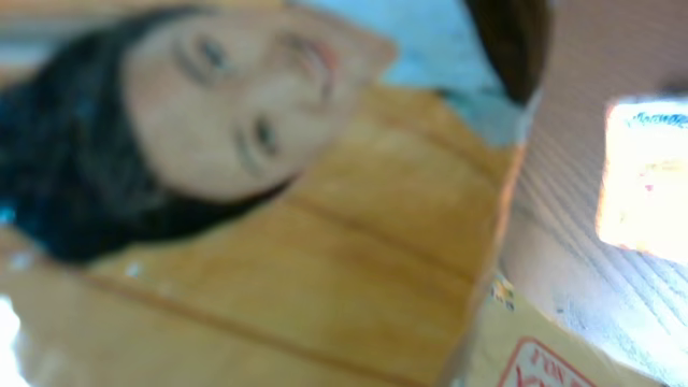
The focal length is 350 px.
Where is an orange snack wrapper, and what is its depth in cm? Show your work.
Location: (643, 197)
Endpoints: (642, 98), (642, 252)
Apparent size = 252 - 98 = 154 px
Physical size ≈ 8.4 cm
Depth = focal length · physical size / apparent size = 350 · 8.4 / 154 = 19.1 cm
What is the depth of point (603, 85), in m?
0.205
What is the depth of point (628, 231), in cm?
19.9
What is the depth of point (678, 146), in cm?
16.5
